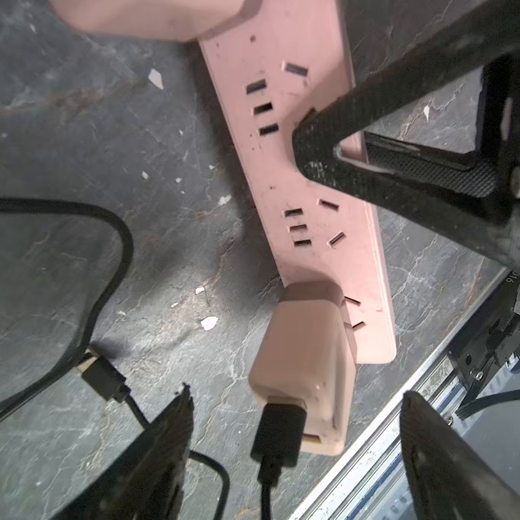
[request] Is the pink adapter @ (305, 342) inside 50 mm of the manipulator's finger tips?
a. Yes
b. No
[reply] a.
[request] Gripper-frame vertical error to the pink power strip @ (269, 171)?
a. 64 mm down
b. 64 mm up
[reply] b.
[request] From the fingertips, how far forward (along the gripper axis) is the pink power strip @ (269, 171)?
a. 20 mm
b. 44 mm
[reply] b.
